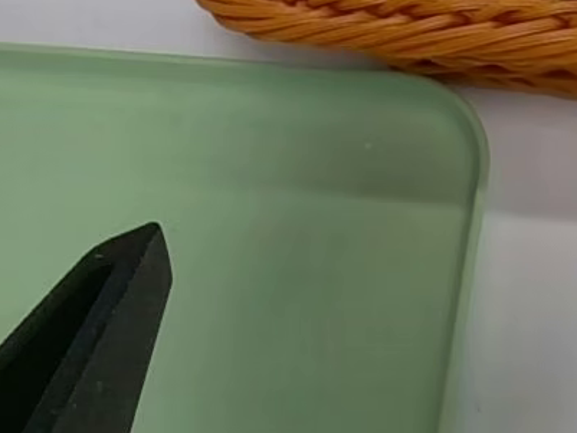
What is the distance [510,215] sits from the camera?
310 mm

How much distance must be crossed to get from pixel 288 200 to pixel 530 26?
0.122 metres

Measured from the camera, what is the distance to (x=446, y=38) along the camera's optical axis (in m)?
0.236

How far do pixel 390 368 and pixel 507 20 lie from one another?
0.382ft

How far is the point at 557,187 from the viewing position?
0.311m

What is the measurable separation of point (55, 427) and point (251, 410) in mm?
210

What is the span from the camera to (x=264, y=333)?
1.014 feet

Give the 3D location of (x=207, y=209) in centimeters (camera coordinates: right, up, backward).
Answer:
(-2.6, 0.2, -33.4)

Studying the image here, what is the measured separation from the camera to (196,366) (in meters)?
0.309

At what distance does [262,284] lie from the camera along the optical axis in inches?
12.48

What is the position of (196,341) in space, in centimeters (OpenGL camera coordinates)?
(-2.9, -4.1, -31.3)

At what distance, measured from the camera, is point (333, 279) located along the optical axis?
12.27 inches

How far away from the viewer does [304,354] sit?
0.993ft

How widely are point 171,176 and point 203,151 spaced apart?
1.4 centimetres

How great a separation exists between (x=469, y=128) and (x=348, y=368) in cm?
8.9

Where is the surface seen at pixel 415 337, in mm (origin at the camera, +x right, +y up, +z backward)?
(41, -39, -296)

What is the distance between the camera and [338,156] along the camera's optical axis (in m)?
0.330

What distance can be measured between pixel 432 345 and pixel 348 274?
0.038 m
